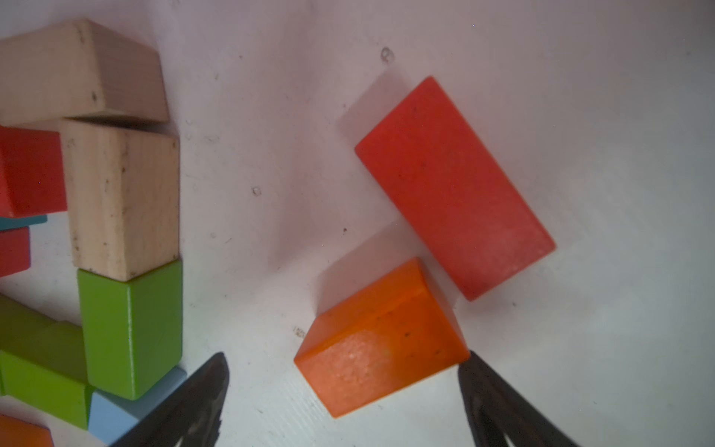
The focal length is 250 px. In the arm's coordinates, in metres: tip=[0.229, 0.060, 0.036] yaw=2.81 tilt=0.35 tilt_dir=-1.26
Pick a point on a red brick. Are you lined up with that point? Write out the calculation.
Red brick: pixel (454, 189)
Going straight down, the gripper lands at: (349, 362)
Gap right in the picture: about 0.033 m
Gap up in the picture: about 0.062 m
Picture right, in the arm's axes = (cos(yaw), sin(yaw)) = (cos(2.81), sin(2.81)) = (-0.946, 0.326)
Picture up, in the arm's axes = (-sin(yaw), cos(yaw)) = (-0.326, -0.946)
Move = gap right * picture right + gap up * picture up = 0.033 * (-0.946, 0.326) + 0.062 * (-0.326, -0.946) = (-0.051, -0.048) m
New position = tip + move = (0.229, 0.060) + (-0.051, -0.048) = (0.178, 0.012) m
Length of the move = sqrt((-0.051)^2 + (-0.048)^2) = 0.070 m
Lined up (within 0.02 m)? 0.070 >= 0.02, so no
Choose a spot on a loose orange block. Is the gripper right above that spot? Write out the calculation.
Loose orange block: pixel (380, 340)
Going straight down, the gripper lands at: (349, 362)
Gap right in the picture: about 0.011 m
Gap up in the picture: about 0.010 m
Picture right, in the arm's axes = (cos(yaw), sin(yaw)) = (cos(2.81), sin(2.81)) = (-0.946, 0.326)
Picture up, in the arm's axes = (-sin(yaw), cos(yaw)) = (-0.326, -0.946)
Move = gap right * picture right + gap up * picture up = 0.011 * (-0.946, 0.326) + 0.010 * (-0.326, -0.946) = (-0.014, -0.006) m
New position = tip + move = (0.229, 0.060) + (-0.014, -0.006) = (0.215, 0.054) m
Length of the move = sqrt((-0.014)^2 + (-0.006)^2) = 0.015 m
Lined up (within 0.02 m)? 0.015 < 0.02, so yes
